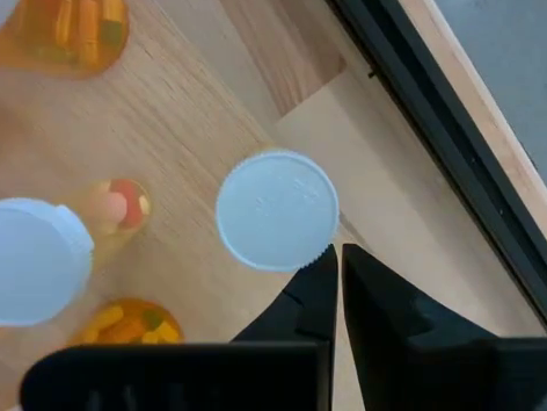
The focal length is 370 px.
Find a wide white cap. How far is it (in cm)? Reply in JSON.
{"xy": [16, 244], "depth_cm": 7.6}
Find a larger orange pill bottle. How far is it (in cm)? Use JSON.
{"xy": [55, 34], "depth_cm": 11.4}
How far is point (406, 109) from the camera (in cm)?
18.2
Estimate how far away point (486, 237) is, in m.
0.204
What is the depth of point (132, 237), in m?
0.138
